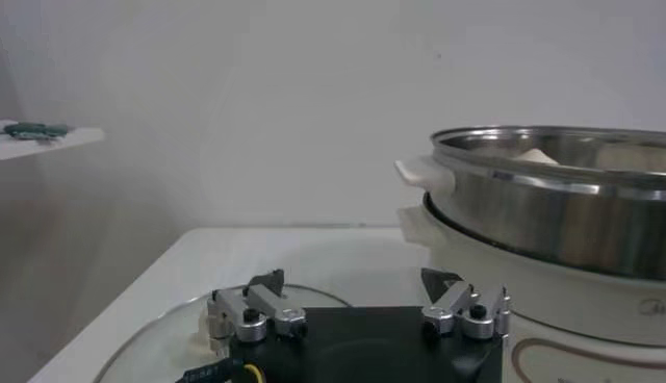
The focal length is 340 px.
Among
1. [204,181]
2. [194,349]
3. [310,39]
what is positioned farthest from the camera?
[204,181]

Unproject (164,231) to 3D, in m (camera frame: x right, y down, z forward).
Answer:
(-0.361, 0.077, 0.718)

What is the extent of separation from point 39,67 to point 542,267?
2.761 ft

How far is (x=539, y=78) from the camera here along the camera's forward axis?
61.4 cm

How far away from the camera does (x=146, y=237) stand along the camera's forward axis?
72.2cm

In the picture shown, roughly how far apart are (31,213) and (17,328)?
30.6 cm

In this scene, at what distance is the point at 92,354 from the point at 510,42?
761 millimetres

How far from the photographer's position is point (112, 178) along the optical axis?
0.685 meters

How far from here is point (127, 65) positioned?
0.618m

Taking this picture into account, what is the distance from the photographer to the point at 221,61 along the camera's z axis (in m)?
0.615

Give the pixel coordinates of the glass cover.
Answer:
[156, 345]

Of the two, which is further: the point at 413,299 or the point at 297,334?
the point at 413,299

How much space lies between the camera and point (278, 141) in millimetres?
657

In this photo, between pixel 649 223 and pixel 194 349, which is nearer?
pixel 649 223

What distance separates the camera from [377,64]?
61.1 centimetres

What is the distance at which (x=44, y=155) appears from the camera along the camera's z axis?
671 mm

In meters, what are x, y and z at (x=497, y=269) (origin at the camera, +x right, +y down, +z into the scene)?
(0.134, 0.062, 0.283)

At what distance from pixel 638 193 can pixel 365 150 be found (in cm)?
47.2
